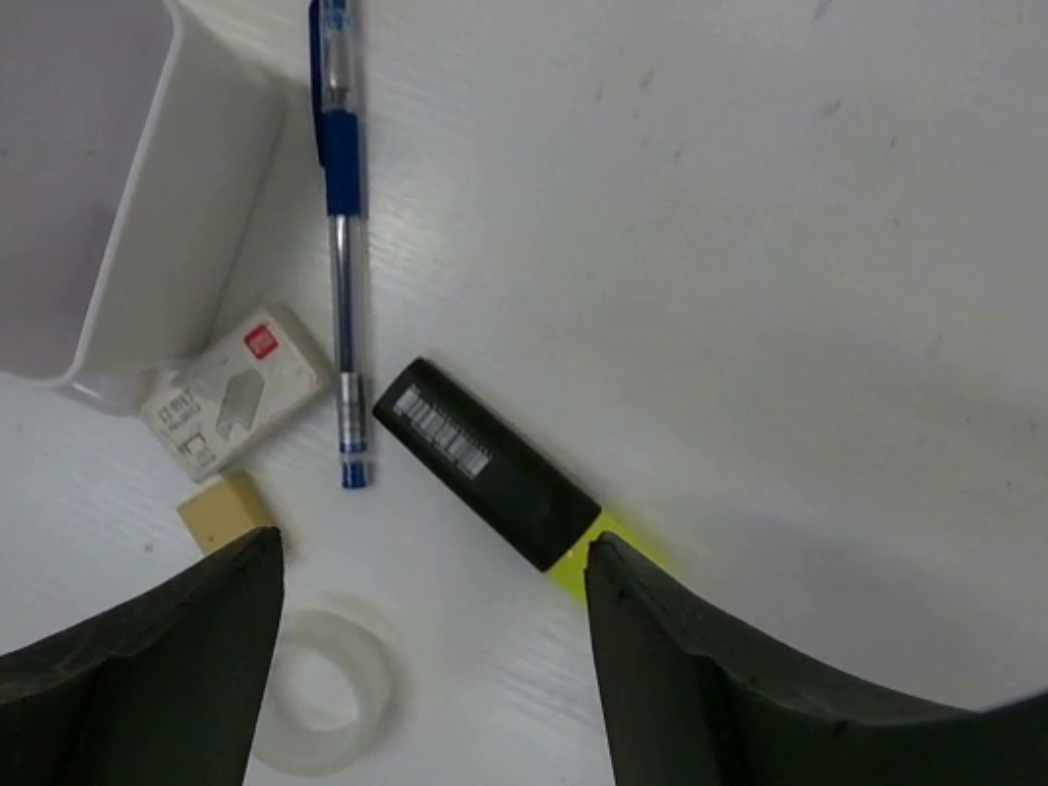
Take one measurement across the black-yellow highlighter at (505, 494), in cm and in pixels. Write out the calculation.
Real span ≈ 2.6 cm
Endpoints: (484, 520), (540, 454)
Span in the image = √((540 − 484)² + (520 − 454)²) = 87 px
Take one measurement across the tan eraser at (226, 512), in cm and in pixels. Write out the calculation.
Real span ≈ 2.4 cm
Endpoints: (192, 533), (258, 495)
Span in the image = √((258 − 192)² + (533 − 495)²) = 76 px
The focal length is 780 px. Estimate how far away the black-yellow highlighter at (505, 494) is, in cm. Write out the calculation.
Distance = focal length × real span ÷ span in the image = 780 × 2.6 ÷ 87 = 23.3 cm
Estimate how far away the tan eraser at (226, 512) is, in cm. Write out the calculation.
Distance = focal length × real span ÷ span in the image = 780 × 2.4 ÷ 76 = 24.6 cm
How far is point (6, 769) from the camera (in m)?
0.060
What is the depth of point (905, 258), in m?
0.219
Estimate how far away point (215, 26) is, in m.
0.230
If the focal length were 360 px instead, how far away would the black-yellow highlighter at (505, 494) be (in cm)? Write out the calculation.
Distance = focal length × real span ÷ span in the image = 360 × 2.6 ÷ 87 = 10.8 cm
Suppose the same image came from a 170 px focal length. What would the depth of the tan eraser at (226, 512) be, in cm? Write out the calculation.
Distance = focal length × real span ÷ span in the image = 170 × 2.4 ÷ 76 = 5.4 cm
